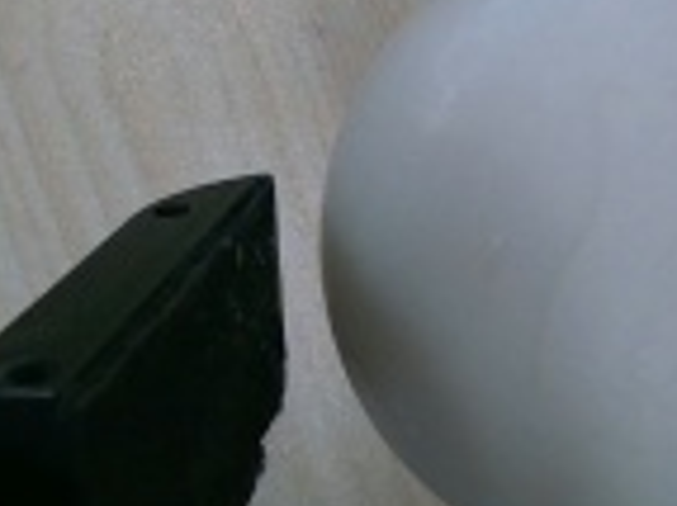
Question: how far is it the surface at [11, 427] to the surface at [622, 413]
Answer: 53 mm.

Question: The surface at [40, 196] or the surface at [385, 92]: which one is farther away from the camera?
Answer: The surface at [40, 196].

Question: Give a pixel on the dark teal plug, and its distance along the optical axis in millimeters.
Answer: Dark teal plug not found.

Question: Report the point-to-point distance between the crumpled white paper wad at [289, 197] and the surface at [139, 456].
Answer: Can't see any crumpled white paper wad.

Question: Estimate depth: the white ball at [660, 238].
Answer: 92 mm.

